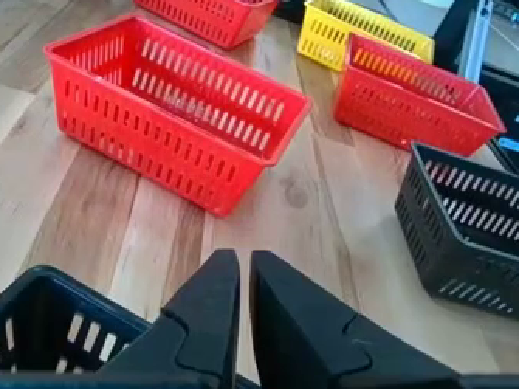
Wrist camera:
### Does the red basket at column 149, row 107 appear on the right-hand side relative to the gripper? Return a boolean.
false

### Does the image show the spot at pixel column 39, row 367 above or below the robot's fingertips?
Below.

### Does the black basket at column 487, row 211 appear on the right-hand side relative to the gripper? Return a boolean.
true

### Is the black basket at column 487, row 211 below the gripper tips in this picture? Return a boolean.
False.

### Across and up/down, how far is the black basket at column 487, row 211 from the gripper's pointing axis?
20.7 cm right; 9.5 cm down.

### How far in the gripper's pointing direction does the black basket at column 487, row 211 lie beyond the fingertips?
Approximately 26.3 cm.

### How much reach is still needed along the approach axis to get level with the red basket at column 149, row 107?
19.0 cm.

